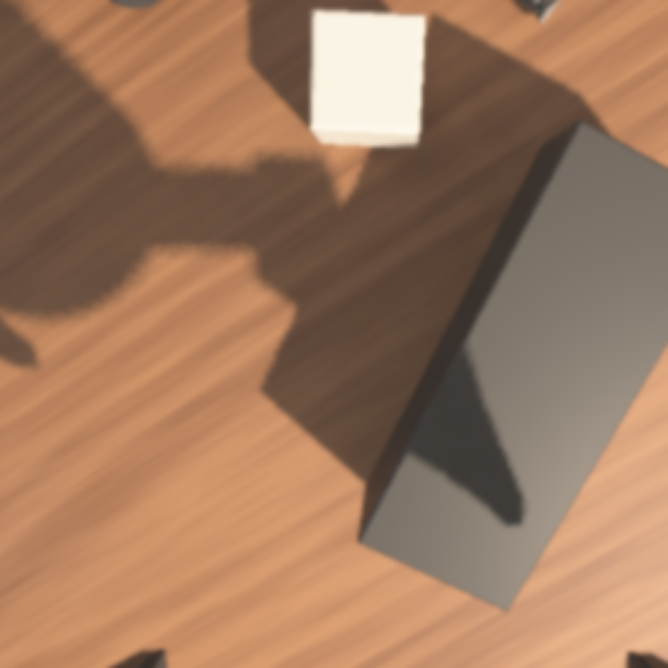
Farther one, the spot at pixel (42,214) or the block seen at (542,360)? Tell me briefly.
The spot at pixel (42,214) is the more distant one.
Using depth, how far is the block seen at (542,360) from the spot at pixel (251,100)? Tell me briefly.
The distance is about 112 mm.
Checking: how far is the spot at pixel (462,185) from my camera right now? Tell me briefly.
That's 197 mm.
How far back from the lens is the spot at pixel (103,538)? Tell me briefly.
I'd estimate 224 mm.
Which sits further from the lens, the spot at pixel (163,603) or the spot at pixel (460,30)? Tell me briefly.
I think the spot at pixel (163,603).
